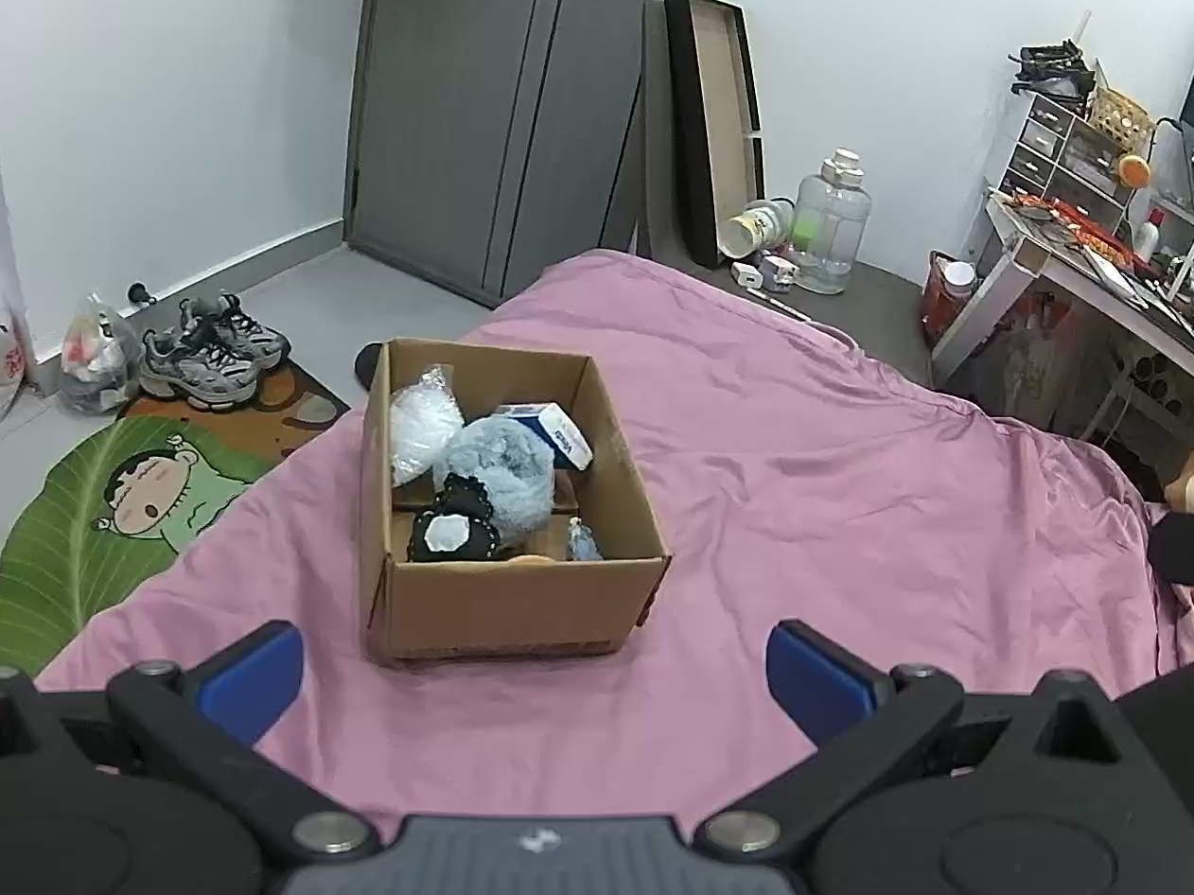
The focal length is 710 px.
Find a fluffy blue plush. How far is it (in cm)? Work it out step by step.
Pixel: (500, 453)
Endpoints: (455, 435), (550, 513)
Apparent size = √((550 − 455)² + (513 − 435)²) = 123 px
True size ≈ 8.1 cm
Distance from the camera = focal length × true size ÷ apparent size = 710 × 8.1 ÷ 123 = 46.8 cm
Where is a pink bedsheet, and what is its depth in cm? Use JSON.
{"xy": [841, 496], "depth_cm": 60.2}
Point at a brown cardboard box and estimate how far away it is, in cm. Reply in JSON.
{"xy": [427, 611], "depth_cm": 38.0}
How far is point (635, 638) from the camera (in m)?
0.46
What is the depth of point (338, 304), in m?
1.61
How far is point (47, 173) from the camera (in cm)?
97.9
